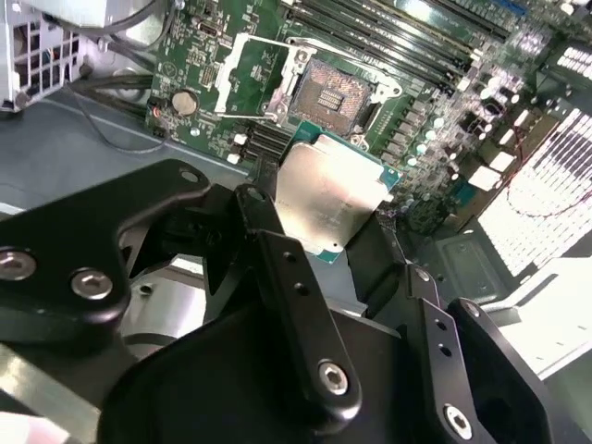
what's the real distance the spot at <482, 141> to the spot at <55, 141>
Measure in centimeters. Round it. Reply in plain English.
In the real scene, the spot at <482, 141> and the spot at <55, 141> are separated by 35 centimetres, point to point.
Are the camera and the spot at <499, 267> more than 16 centimetres apart?
Yep
The spot at <358, 153> — depth (centimeters)? Round it. Reply in plain English.
Relative to the camera, the spot at <358, 153> sits at a depth of 14 centimetres.
Give me the range from the camera to the spot at <55, 141>. Measure in centimeters. Round it. Reply in plain English.
From the lens, the spot at <55, 141> is about 27 centimetres away.
Camera-to-spot at <482, 141> range (centimeters)? Round it. Reply in plain English.
The spot at <482, 141> sits 32 centimetres from the camera.
please estimate depth for the spot at <292, 326>
Measure in centimeters. Round it. Reply in plain English.
From where the picture was taken, the spot at <292, 326> is about 7 centimetres away.
Is the spot at <360, 35> further away from the camera than the spot at <154, 174>?
Yep
